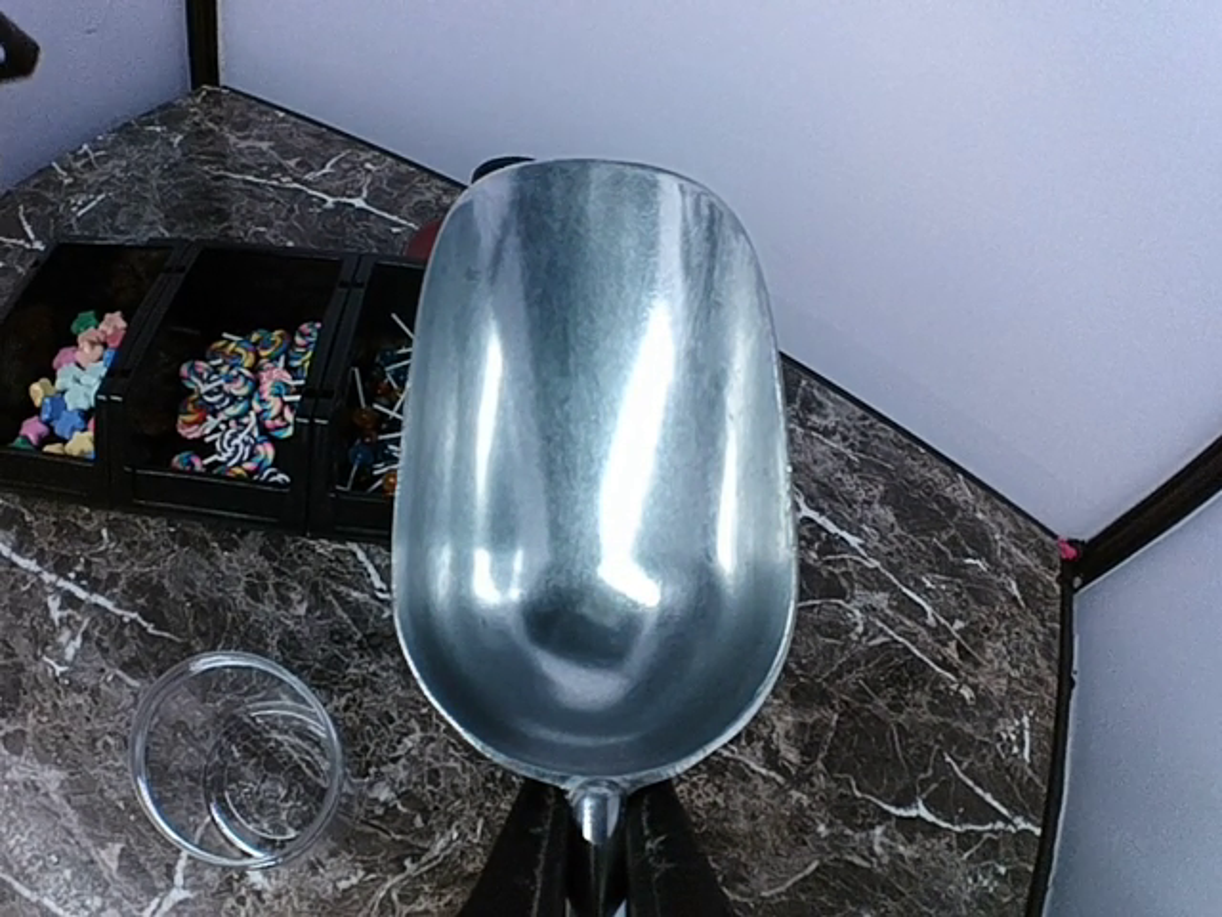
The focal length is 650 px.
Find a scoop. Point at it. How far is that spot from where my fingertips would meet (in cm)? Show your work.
Where the fingertips would meet: at (595, 791), depth: about 9.4 cm
Scoop: at (592, 476), depth: about 10.9 cm
Ahead = object depth - fingertip depth = 10.9 - 9.4 = 1.5 cm
Right of the fingertips: about 0.0 cm
Down from the fingertips: about -4.9 cm
Distance = sqrt(ahead^2 + right^2 + down^2) = sqrt(1.5^2 + 0.0^2 + (-4.9)^2) = 5.1 cm
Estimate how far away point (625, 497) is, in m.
0.109
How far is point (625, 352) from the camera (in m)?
0.110
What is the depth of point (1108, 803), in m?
0.365
